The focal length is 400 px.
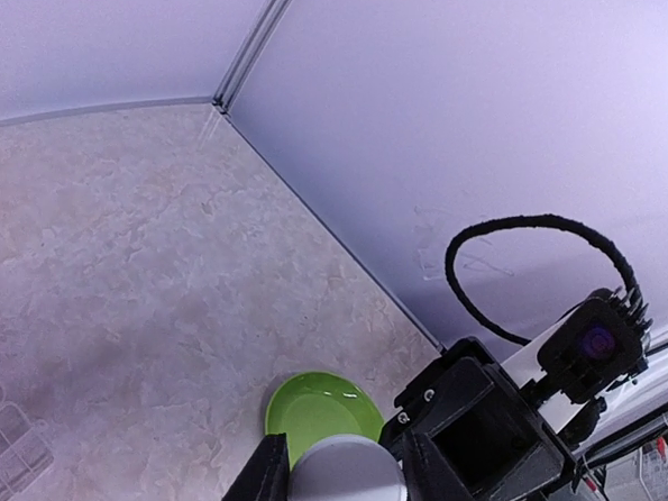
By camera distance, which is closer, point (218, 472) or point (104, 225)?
point (218, 472)

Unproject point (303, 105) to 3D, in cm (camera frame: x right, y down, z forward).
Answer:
(-5.6, -26.8, 69.9)

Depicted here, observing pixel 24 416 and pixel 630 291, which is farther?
pixel 24 416

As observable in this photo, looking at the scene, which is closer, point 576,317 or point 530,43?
point 576,317

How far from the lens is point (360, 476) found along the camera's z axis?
8.1cm

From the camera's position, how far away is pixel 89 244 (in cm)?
37.8

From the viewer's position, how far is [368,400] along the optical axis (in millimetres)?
435

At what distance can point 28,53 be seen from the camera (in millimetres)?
366

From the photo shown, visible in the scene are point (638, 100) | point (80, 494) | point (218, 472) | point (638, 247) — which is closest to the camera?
point (80, 494)

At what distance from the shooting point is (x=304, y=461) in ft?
0.272

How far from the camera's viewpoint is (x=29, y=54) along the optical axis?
36.9 centimetres

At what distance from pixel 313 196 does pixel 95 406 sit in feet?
1.798

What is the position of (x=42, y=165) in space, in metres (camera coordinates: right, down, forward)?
(-0.363, -0.106, 0.394)

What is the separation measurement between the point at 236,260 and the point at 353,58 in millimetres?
393

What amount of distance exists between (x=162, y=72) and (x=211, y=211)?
0.291 metres

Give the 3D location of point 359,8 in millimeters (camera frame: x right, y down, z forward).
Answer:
(42, -407, 583)

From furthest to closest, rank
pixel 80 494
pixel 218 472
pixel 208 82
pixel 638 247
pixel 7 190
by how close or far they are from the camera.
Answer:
pixel 208 82
pixel 638 247
pixel 7 190
pixel 218 472
pixel 80 494

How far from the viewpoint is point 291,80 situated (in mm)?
698

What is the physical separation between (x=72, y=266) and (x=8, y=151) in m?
0.201

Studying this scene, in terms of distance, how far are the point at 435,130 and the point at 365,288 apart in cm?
26.8

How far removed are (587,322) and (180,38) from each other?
2.198 feet

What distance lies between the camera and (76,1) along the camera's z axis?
0.366m

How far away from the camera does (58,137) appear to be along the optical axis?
43.5 centimetres
